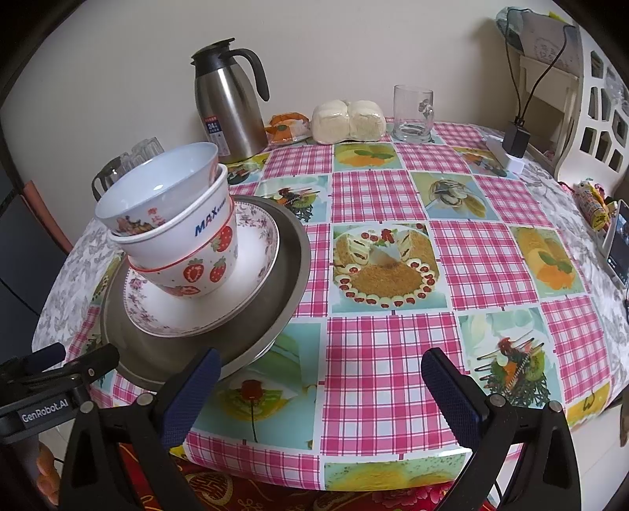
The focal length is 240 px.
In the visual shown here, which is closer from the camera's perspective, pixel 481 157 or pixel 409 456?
pixel 409 456

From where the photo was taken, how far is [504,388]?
0.497 feet

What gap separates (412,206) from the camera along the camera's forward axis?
29.8 cm

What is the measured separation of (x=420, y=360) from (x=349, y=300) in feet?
0.29

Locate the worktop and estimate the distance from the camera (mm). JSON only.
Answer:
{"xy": [393, 346], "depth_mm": 198}

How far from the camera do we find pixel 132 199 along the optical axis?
0.16 meters

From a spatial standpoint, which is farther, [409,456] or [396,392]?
[396,392]

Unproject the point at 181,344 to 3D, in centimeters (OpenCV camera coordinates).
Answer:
(-12.3, 6.1, 18.6)

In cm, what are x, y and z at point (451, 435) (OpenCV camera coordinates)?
(10.5, 12.6, 14.0)

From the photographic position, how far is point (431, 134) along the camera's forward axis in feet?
1.43

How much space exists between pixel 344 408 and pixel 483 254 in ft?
0.75

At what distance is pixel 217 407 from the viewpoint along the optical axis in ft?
0.58

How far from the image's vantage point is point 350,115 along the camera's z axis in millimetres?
381

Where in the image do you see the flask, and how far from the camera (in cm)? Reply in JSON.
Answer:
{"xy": [231, 102], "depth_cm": 35.6}

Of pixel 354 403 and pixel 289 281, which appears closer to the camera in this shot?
pixel 354 403

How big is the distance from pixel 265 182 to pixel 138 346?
0.31m

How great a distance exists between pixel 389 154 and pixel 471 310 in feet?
1.01

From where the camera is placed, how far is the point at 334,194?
331 millimetres

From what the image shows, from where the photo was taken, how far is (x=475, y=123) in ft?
1.61
